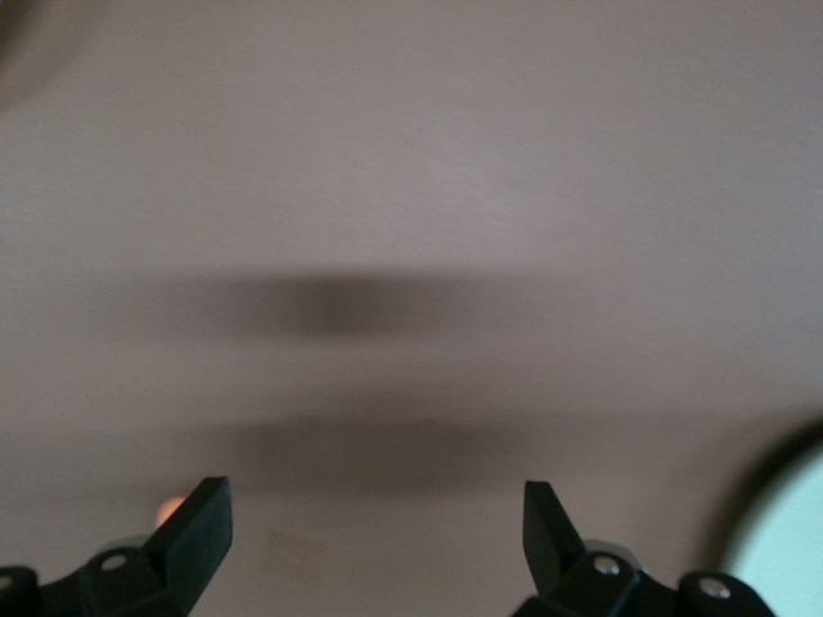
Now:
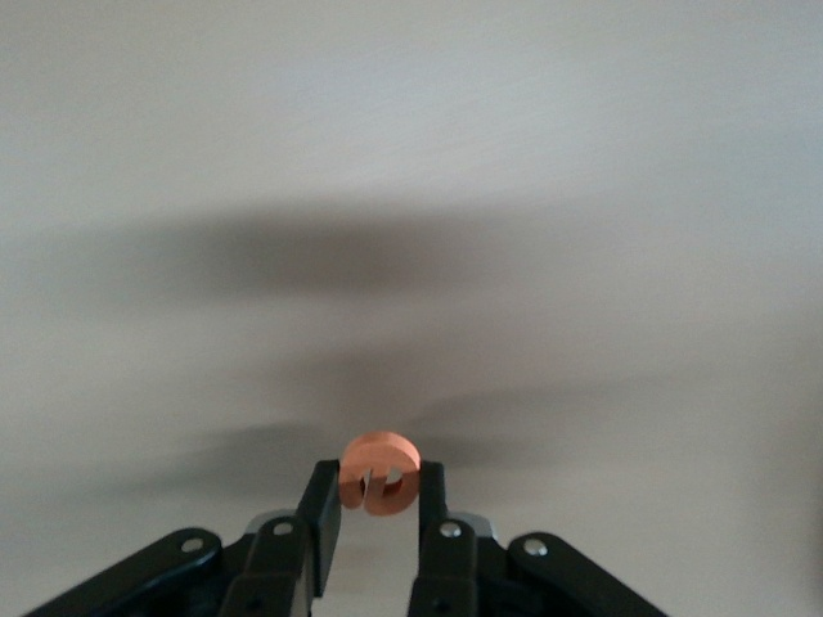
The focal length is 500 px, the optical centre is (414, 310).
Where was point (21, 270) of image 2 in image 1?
[88, 299]
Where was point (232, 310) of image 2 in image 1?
[234, 345]
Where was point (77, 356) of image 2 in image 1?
[115, 366]
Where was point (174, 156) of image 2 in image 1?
[210, 232]
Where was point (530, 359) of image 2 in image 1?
[451, 408]
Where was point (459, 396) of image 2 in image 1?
[395, 430]
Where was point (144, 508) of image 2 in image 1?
[143, 490]
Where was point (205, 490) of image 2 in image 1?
[192, 481]
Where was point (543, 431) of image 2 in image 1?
[456, 465]
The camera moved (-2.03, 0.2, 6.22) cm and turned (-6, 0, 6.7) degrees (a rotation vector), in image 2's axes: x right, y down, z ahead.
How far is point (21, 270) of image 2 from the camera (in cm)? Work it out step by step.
In image 1: (88, 299)
Lens distortion: small
Without the rotation = (88, 299) rotated by (6, 0, -6.7) degrees = (85, 285)
Disparity in x = 85 − 21 = 64 px
Pixels from centre = 85 − 414 = -329 px
Depth = (focal length × move right − pixels from centre × move ahead) / disparity = (500 × (-2.03) − (-329) × 6.22) / 64 = (-1015 − (-2046.38)) / 64 = 1031.38 / 64 = 16.1 cm
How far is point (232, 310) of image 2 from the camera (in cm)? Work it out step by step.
In image 1: (234, 345)
Lens distortion: small
Without the rotation = (234, 345) rotated by (6, 0, -6.7) degrees = (237, 313)
Disparity in x = 237 − 232 = 5 px, too small to triangulate
Depth ≈ 17.0 cm
